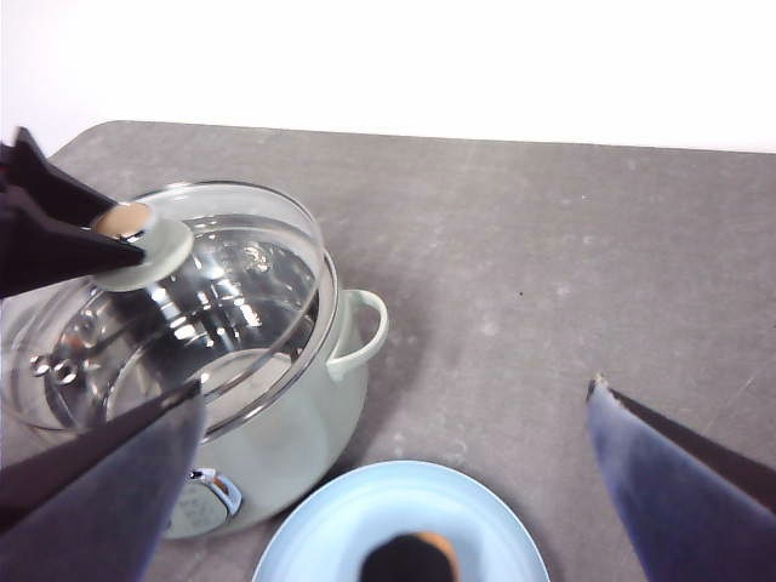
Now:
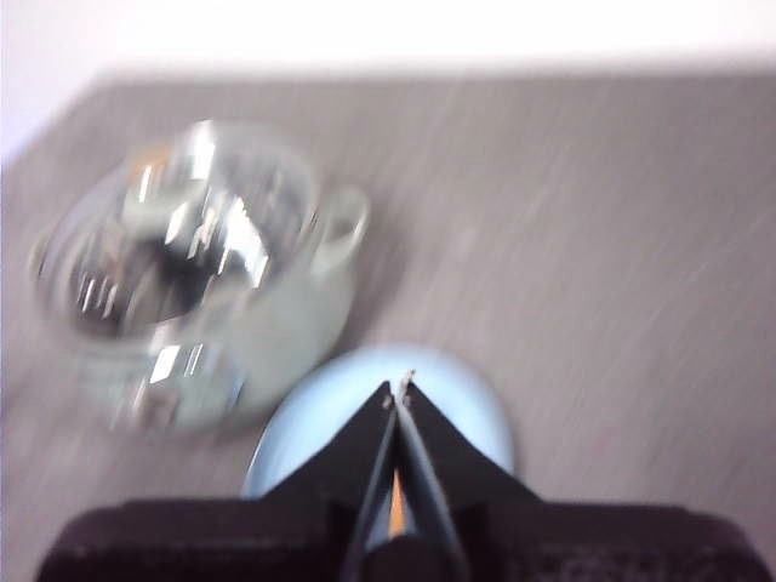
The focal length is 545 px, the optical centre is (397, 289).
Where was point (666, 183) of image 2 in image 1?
[703, 274]
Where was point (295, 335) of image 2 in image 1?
[303, 446]
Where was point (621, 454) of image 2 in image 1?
out of view
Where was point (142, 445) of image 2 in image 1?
hidden
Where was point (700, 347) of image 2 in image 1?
hidden
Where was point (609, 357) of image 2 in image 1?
hidden
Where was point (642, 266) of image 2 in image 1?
[684, 369]
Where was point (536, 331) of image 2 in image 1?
[571, 442]
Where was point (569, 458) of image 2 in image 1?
out of view
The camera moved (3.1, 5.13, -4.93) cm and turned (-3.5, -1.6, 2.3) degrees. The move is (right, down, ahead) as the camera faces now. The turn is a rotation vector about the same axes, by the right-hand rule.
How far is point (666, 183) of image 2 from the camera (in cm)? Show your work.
Same point in image 1: (703, 274)
Lens distortion: small
Without the rotation = (703, 274) rotated by (3.5, 1.6, -2.3) degrees = (723, 227)
Disparity in x = 723 - 666 = 57 px
Pixels from centre = 723 - 397 = 326 px
Depth = (focal length * move right - pixels from centre * move ahead) / disparity = (545 * 3.1 - 326 * (-4.93)) / 57 = (1689.5 - (-1607.18)) / 57 = 3296.68 / 57 = 57.8 cm
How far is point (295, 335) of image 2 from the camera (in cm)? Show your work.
Same point in image 1: (303, 446)
Lens distortion: small
Without the rotation = (303, 446) rotated by (3.5, 1.6, -2.3) degrees = (326, 413)
Disparity in y = 413 - 335 = 78 px
Pixels from centre = 413 - 289 = 124 px
Depth = (focal length * move down - pixels from centre * move ahead) / disparity = (545 * 5.13 - 124 * (-4.93)) / 78 = (2795.85 - (-611.32)) / 78 = 3407.17 / 78 = 43.7 cm
